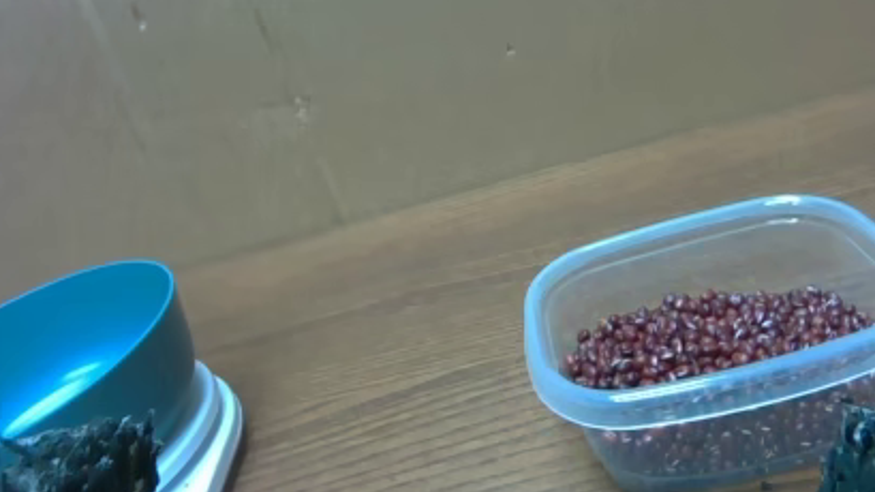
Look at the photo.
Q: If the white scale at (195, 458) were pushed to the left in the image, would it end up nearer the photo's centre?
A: no
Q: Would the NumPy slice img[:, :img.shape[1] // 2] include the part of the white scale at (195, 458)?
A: yes
